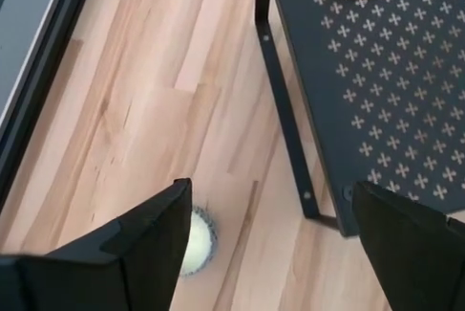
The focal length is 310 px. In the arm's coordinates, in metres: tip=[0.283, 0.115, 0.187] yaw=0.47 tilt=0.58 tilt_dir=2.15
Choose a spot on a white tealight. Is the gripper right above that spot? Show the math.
White tealight: pixel (197, 239)
Where the gripper would land: (273, 207)
Gap right in the picture ≈ -0.066 m
Gap up in the picture ≈ -0.028 m
Picture right, in the arm's axes = (cos(yaw), sin(yaw)) = (cos(0.47), sin(0.47)) = (0.892, 0.453)
Picture up, in the arm's axes = (-sin(yaw), cos(yaw)) = (-0.453, 0.892)
Move = gap right × picture right + gap up × picture up = -0.066 × (0.892, 0.453) + (-0.028) × (-0.453, 0.892) = (-0.046, -0.055) m
Target = tip + move = (0.283, 0.115) + (-0.046, -0.055) = (0.237, 0.060) m
Length of the move = √((-0.046)² + (-0.055)²) = 0.072 m
Lined up (within 0.02 m)? 0.072 ≥ 0.02, so no
